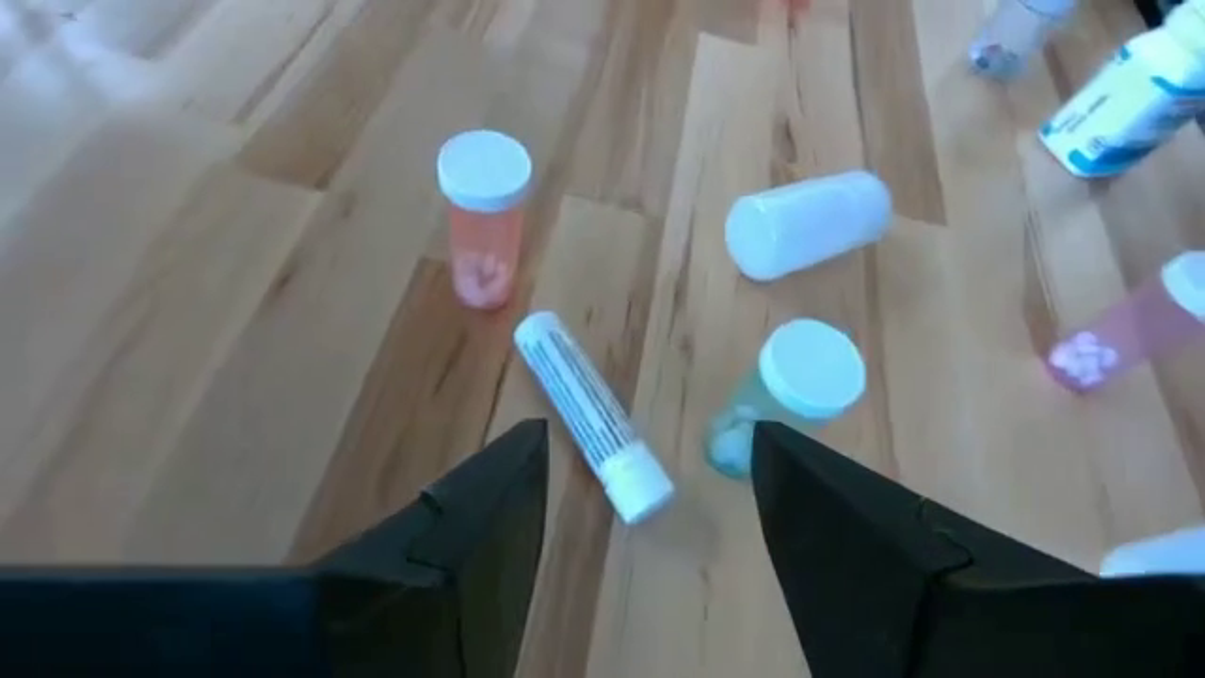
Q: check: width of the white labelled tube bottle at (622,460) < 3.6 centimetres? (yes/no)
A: Yes.
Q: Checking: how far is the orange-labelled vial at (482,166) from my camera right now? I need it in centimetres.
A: 17.1 centimetres.
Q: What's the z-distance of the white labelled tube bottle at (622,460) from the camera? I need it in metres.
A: 0.185 metres.
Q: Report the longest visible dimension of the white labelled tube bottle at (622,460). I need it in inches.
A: 2.9 inches.
